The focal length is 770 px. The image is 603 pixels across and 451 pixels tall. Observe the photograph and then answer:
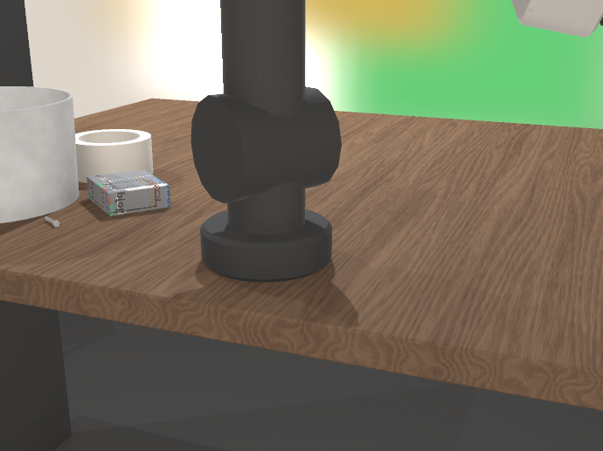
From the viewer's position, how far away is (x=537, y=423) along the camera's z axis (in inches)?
80.73

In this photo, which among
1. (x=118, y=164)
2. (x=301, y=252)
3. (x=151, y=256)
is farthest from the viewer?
(x=118, y=164)

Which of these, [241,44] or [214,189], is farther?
[214,189]

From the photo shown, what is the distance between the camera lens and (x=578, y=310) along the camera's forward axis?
0.59 m

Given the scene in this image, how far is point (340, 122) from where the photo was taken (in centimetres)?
134.6

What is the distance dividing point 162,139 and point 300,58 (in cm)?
61.9

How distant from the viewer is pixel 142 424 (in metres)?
2.05

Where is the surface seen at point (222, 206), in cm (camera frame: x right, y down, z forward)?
(-8.8, -2.1, 85.6)

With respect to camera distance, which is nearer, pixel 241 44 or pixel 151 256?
pixel 241 44

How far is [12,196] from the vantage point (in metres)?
0.79

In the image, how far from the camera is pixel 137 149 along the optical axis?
95.4 cm

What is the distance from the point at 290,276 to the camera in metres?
0.64

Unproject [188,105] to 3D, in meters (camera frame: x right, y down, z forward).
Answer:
(-0.222, -0.235, 1.510)

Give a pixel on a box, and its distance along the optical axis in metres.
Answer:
[128, 192], 0.822 metres

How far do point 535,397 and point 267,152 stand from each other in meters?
0.27

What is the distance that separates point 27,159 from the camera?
2.605 feet

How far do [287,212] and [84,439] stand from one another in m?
1.55

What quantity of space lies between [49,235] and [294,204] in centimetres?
26.6
